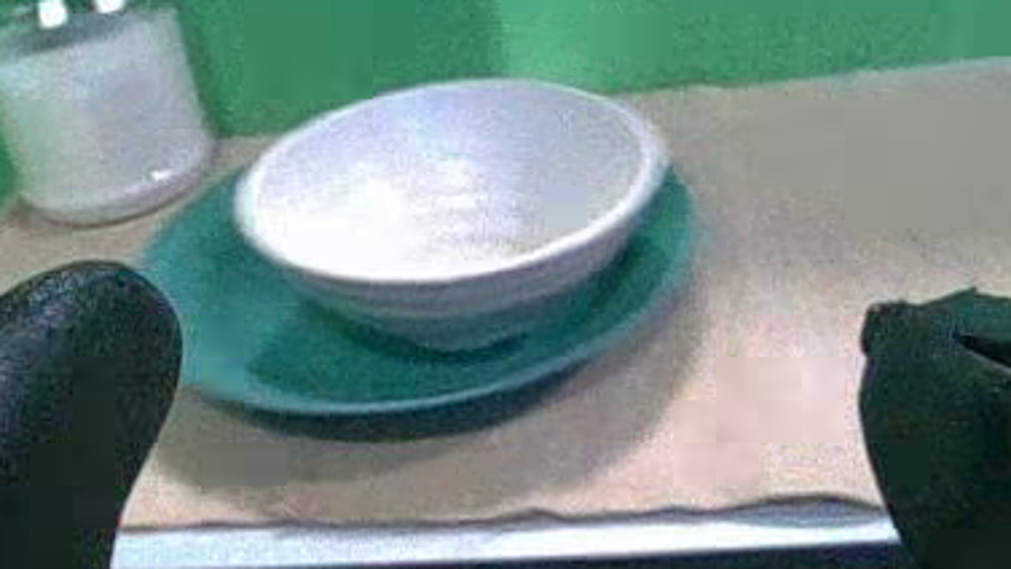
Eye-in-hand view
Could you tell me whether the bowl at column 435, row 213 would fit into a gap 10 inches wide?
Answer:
Yes.
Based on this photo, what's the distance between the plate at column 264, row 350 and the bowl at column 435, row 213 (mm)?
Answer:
95 millimetres.
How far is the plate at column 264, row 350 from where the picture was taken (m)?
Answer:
0.400 metres.
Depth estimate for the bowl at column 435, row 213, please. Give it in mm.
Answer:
449 millimetres.
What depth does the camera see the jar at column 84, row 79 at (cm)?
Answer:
51.3 centimetres.
